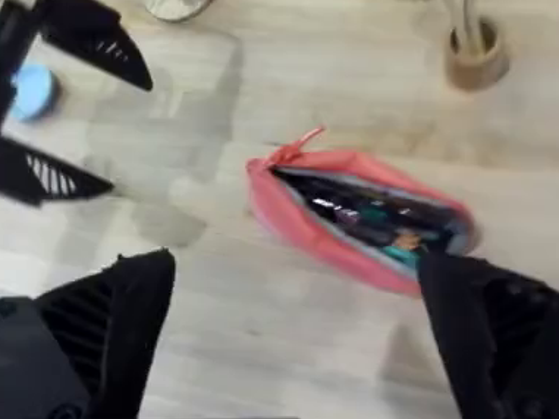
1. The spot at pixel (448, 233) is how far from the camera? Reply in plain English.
From the viewpoint of this photo, the spot at pixel (448, 233) is 48.8 centimeters away.
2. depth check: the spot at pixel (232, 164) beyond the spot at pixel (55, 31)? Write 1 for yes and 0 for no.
1
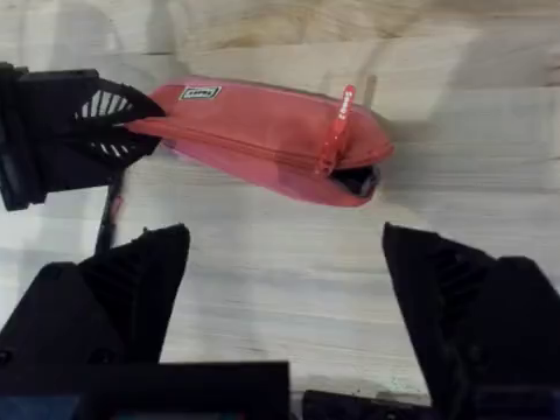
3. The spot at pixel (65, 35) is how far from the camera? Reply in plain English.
From the viewpoint of this photo, the spot at pixel (65, 35) is 44.8 centimeters away.
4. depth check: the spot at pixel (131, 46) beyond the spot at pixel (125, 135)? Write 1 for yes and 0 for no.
1
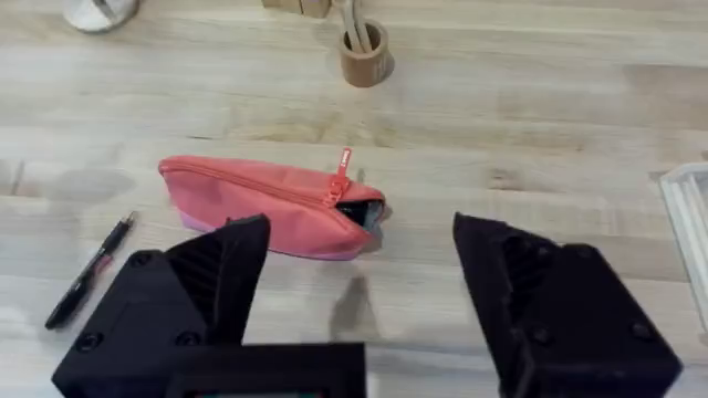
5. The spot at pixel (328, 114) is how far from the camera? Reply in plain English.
From the viewpoint of this photo, the spot at pixel (328, 114) is 50.4 centimeters away.
